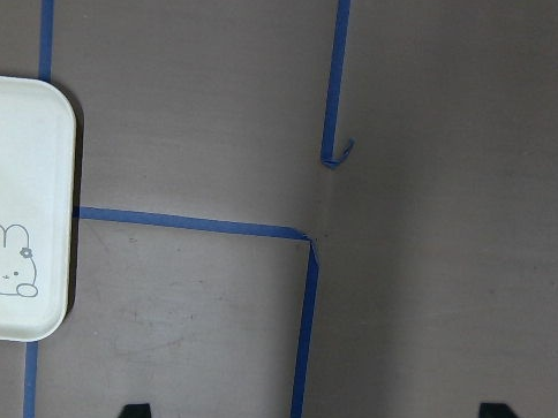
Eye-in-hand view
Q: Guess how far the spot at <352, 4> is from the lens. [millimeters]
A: 441 mm
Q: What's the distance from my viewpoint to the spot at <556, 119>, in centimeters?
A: 45.5 cm
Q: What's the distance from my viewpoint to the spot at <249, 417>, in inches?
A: 19.0 in
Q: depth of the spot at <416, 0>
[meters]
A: 0.442 m
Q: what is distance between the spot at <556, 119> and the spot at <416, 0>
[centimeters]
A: 15.5 cm
